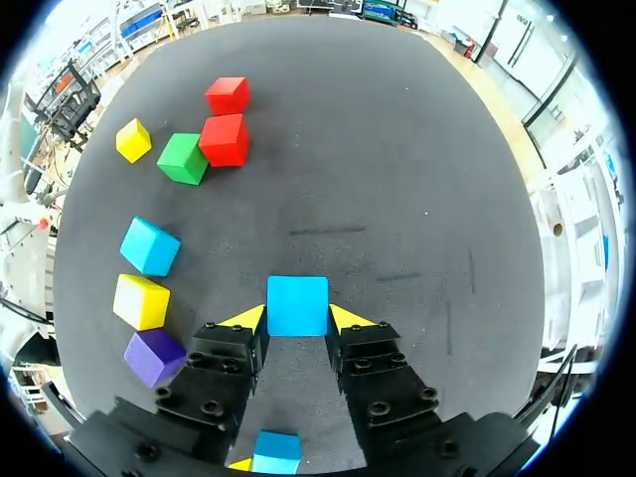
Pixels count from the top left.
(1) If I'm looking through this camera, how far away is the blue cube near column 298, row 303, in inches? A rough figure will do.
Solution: The blue cube near column 298, row 303 sits about 4 inches away.
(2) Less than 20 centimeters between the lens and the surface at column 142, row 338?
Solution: yes
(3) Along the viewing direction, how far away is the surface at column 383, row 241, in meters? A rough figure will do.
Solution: About 0.14 meters from the camera.
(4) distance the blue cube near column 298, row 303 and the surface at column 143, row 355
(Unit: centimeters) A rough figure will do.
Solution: Best guess: 11 centimeters.
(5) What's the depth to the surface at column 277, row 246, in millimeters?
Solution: Close to 139 millimeters.
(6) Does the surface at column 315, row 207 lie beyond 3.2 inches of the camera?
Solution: yes
